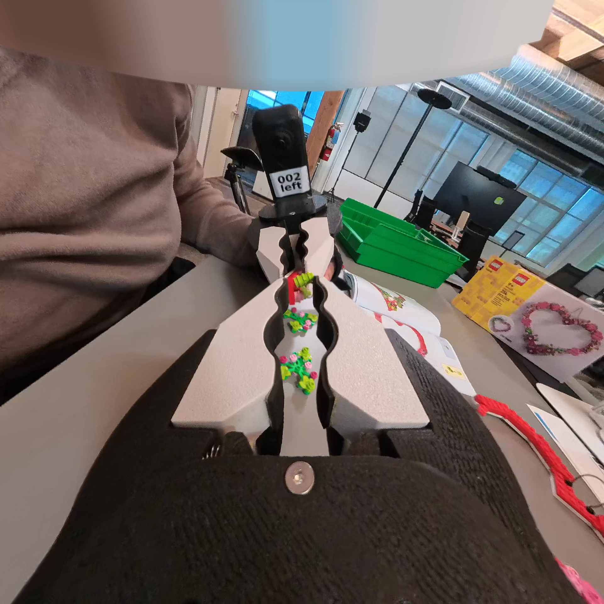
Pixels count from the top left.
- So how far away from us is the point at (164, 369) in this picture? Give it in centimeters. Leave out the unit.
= 19.5
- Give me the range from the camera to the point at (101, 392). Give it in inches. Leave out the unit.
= 6.5
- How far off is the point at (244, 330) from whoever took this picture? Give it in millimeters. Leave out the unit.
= 95
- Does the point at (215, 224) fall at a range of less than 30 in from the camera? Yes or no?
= yes
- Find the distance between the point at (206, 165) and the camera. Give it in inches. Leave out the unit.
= 134.1
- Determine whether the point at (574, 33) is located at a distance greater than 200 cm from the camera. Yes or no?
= yes
